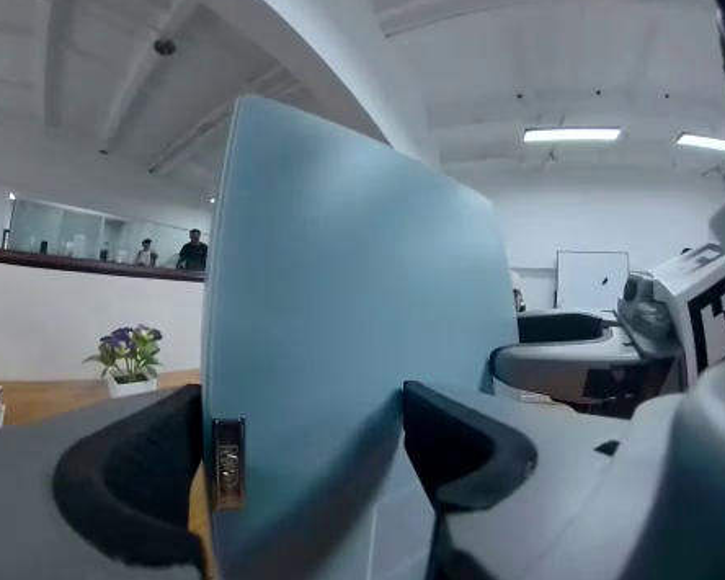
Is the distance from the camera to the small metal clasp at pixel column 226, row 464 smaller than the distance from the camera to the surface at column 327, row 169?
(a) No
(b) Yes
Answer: b
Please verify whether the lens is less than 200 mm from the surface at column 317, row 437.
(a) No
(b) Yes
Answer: b
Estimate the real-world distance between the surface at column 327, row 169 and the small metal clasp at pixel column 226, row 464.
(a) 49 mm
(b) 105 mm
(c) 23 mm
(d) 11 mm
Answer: b
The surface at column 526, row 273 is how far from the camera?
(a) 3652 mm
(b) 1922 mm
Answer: a
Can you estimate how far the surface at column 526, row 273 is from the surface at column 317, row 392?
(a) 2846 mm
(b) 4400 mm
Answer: b
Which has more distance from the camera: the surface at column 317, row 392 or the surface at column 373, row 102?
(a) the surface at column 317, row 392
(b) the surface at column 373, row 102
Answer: b
